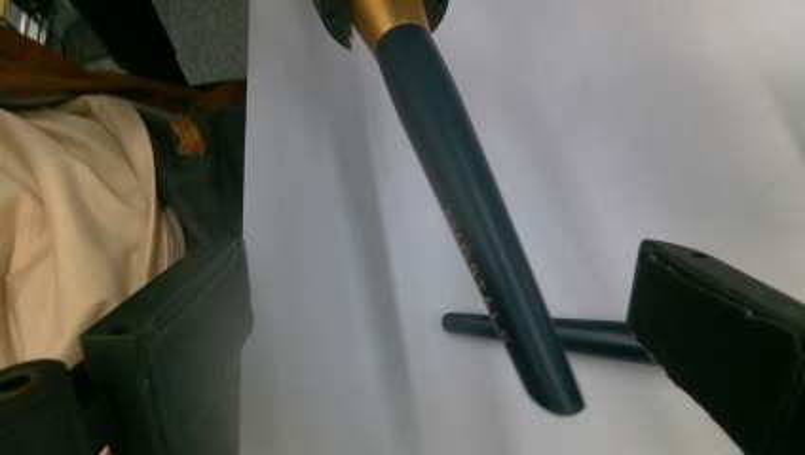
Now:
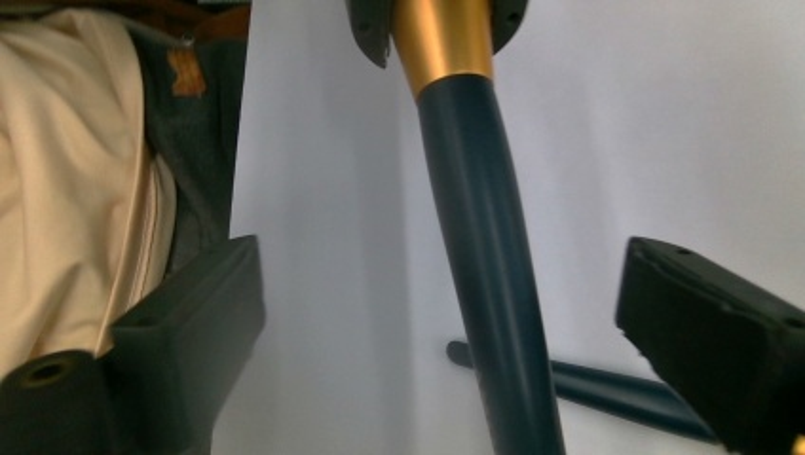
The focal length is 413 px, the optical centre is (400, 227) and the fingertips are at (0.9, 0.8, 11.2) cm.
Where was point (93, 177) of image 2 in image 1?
[114, 228]
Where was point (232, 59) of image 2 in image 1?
[226, 123]
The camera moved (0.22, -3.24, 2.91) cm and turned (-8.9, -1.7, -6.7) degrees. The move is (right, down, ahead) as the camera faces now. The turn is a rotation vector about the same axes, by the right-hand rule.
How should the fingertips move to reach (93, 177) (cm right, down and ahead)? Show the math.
Match in image 1: (114, 228)
Lens distortion: small
With the camera's turn undone = (114, 228) rotated by (8.9, 1.7, 6.7) degrees = (132, 131)
Disparity in y = 131 - 177 = -46 px
Pixels from centre = 131 - 227 = -96 px
Depth = (focal length · move down - pixels from centre · move ahead) / disparity = (413 · (-3.24) - (-96) · 2.91) / (-46) = (-1338.12 - (-279.36)) / (-46) = -1058.76 / (-46) = 23.0 cm
Right of the camera ≈ -17.3 cm
Down from the camera ≈ -2.9 cm
From the fingertips = (right, down, depth) - fingertips = (-17.3, -2.9, 23.0) - (0.9, 0.8, 11.2) = (-18.2, -3.7, 11.8) cm
Between the fingers? no
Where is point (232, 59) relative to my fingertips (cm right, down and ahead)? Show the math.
Match in image 1: (226, 123)
Lens distortion: small
With the camera's turn undone = (226, 123) rotated by (8.9, 1.7, 6.7) degrees = (248, 33)
Disparity in y = 33 - 59 = -26 px
Pixels from centre = 33 - 227 = -194 px
Depth = (focal length · move down - pixels from centre · move ahead) / disparity = (413 · (-3.24) - (-194) · 2.91) / (-26) = (-1338.12 - (-564.54)) / (-26) = -773.58 / (-26) = 29.8 cm
Right of the camera ≈ -12.2 cm
Down from the camera ≈ -12.3 cm
From the fingertips = (right, down, depth) - fingertips = (-12.2, -12.3, 29.8) - (0.9, 0.8, 11.2) = (-13.1, -13.1, 18.6) cm
Between the fingers? no
